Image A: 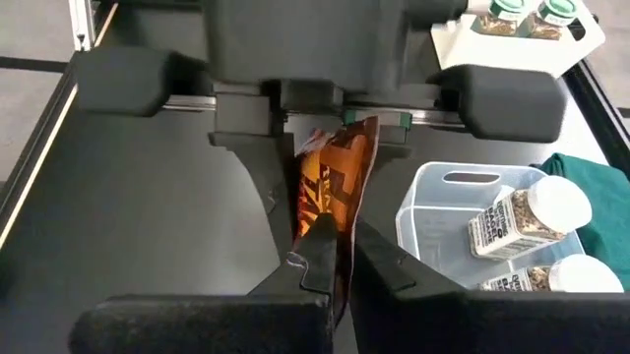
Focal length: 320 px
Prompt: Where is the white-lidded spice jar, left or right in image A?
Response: Right.

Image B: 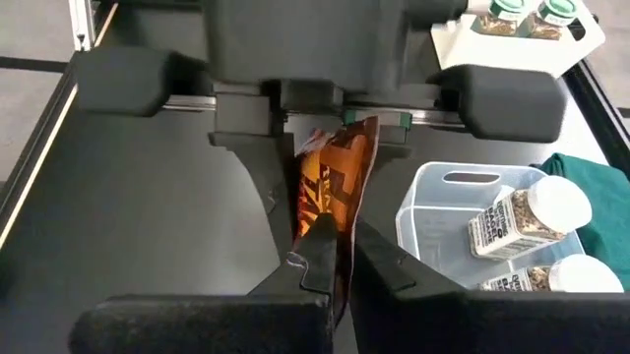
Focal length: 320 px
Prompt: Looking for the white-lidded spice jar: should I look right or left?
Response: Right.

